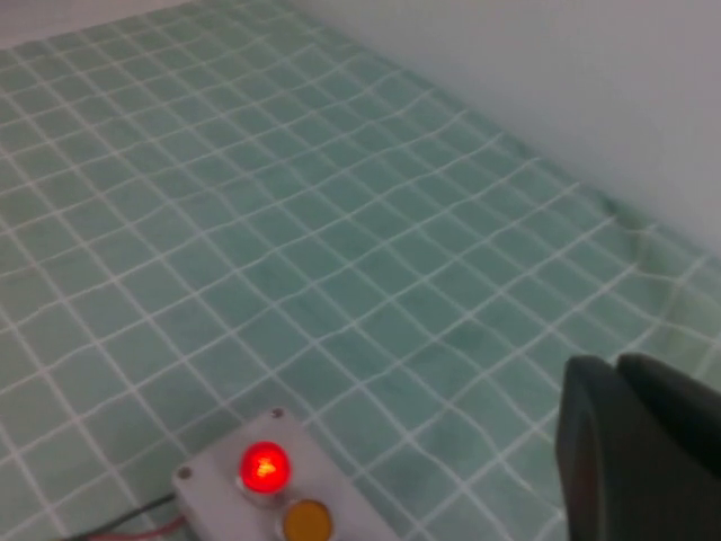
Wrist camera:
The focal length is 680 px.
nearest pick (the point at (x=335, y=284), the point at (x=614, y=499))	The point at (x=614, y=499)
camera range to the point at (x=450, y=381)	19 in
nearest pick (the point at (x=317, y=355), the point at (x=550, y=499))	The point at (x=550, y=499)
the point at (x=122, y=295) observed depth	20 in
